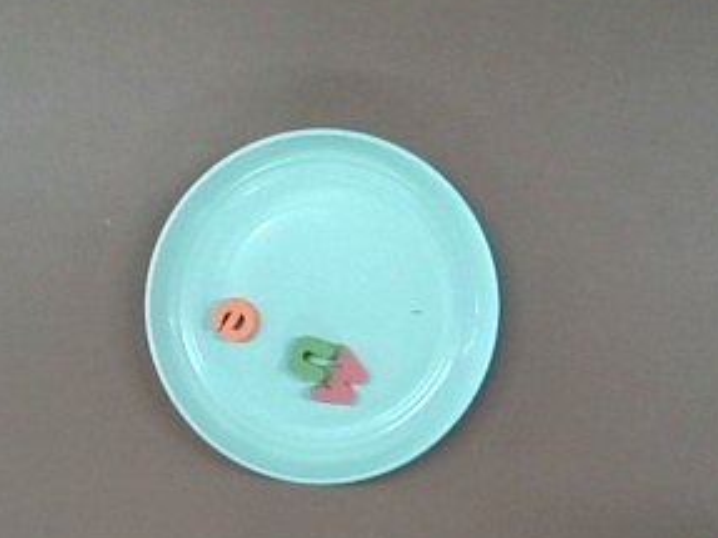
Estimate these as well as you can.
In reality, the blue plate at (x=328, y=226) is 0.20 m wide.
